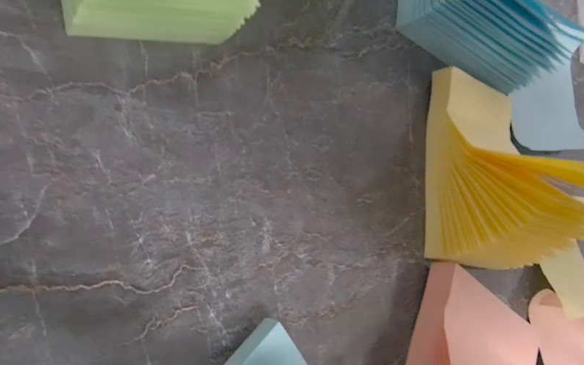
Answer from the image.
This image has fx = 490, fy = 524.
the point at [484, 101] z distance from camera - 25 cm.
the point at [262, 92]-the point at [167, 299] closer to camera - The point at [167, 299].
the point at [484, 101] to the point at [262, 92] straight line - 12 cm.
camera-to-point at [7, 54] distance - 11 cm.
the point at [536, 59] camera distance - 25 cm.
